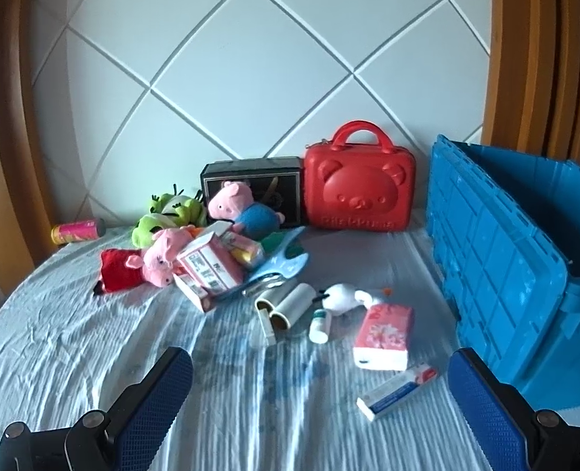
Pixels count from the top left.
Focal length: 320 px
<question>In this picture, how far from the camera is pixel (x=445, y=130), in centimetres? Round it.</question>
<answer>93 centimeters</answer>
<question>What's the depth of pixel (x=487, y=398) in this frame, in centimetres? Round it.</question>
<answer>7 centimeters</answer>
<question>I wonder if pixel (x=236, y=44) is further away from the camera than pixel (x=232, y=269). Answer yes or no.</question>
<answer>yes</answer>
<question>I want to know how far pixel (x=183, y=112) is from the camera. (in centimetres) Round it.</question>
<answer>88 centimeters</answer>
<question>depth from camera for pixel (x=271, y=29)
(in centimetres) Round it.</question>
<answer>78 centimeters</answer>
<question>How far is pixel (x=315, y=95) from me, looking through this camera, in centimetres? Round it.</question>
<answer>88 centimeters</answer>
